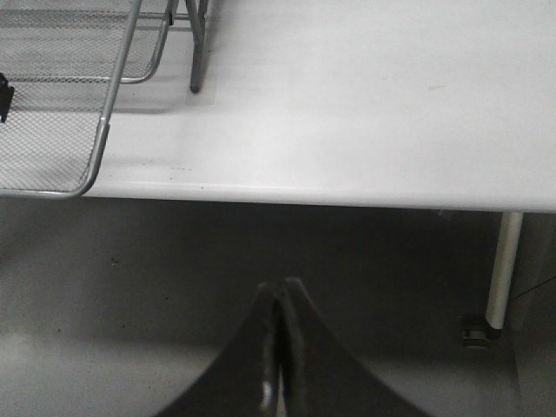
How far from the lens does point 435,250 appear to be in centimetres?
105.4

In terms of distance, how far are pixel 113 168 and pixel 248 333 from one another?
36.4cm

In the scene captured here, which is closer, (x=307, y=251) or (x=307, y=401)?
(x=307, y=401)

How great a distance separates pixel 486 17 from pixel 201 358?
880 mm

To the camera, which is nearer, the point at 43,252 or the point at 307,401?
the point at 307,401

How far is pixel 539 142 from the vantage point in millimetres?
398

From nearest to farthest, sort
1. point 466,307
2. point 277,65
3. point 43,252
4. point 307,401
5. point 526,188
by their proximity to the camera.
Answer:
point 307,401 < point 526,188 < point 277,65 < point 466,307 < point 43,252

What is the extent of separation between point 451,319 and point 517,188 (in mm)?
692

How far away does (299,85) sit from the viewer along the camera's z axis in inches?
17.39

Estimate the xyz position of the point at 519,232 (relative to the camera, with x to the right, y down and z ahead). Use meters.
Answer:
(0.463, 0.064, 0.816)

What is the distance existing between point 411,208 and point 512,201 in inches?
3.35

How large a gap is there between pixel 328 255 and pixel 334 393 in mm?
1024

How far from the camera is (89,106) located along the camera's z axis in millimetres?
445

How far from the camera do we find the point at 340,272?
41.48 inches

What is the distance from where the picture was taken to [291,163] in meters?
0.402

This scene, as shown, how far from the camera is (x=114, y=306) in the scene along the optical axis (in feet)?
3.535

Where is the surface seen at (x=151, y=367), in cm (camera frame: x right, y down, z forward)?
(-28.9, 39.6, 100.8)

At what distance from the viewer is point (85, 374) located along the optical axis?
39.90 inches

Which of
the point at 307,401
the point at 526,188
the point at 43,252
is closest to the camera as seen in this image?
the point at 307,401

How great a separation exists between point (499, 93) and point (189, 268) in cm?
85.2

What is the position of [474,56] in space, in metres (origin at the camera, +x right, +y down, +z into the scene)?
(0.205, -0.146, 0.444)

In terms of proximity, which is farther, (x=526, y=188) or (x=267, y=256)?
(x=267, y=256)

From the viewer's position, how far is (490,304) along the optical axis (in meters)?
0.904
